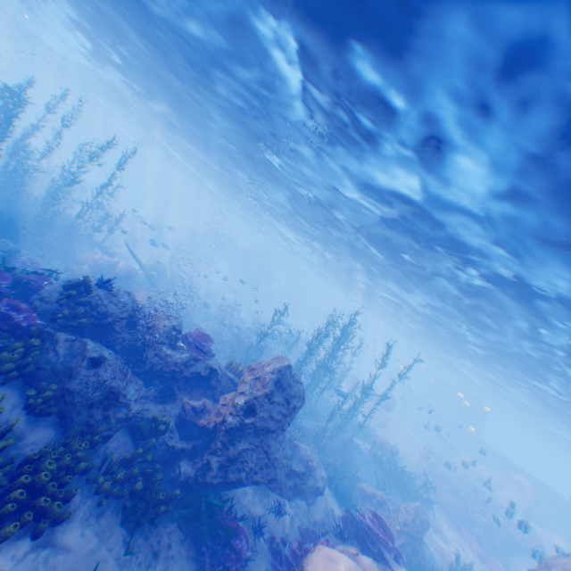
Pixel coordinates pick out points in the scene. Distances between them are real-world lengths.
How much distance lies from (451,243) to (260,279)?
38189 mm

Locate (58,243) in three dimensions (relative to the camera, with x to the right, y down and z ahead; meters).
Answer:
(-14.23, -2.66, 17.89)

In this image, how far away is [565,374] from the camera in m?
17.5

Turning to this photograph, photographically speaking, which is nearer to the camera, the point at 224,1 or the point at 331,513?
the point at 224,1

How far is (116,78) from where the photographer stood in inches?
984

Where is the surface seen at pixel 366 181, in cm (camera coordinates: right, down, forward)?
(367, -472, 1298)

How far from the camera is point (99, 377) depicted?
6.96 m

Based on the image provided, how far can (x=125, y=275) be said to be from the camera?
18.0 m

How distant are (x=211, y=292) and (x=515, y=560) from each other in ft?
119

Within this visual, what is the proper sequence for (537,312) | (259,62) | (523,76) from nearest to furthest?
1. (523,76)
2. (259,62)
3. (537,312)

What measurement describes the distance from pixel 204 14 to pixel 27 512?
1459 cm

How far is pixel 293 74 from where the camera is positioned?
32.6ft

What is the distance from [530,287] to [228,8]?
1527cm

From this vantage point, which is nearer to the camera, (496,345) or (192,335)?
(192,335)

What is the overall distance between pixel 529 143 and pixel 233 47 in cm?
1038

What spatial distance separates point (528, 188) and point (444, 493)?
86.0 ft

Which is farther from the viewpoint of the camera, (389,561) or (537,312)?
(537,312)

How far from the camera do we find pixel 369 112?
9.18m

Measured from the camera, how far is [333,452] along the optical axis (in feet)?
55.6

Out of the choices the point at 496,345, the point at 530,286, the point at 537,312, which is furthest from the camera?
the point at 496,345

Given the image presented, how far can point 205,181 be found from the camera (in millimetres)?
42000

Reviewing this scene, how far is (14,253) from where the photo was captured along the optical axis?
12.8 meters

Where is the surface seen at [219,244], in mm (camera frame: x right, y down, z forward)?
(-10300, -6516, 44844)
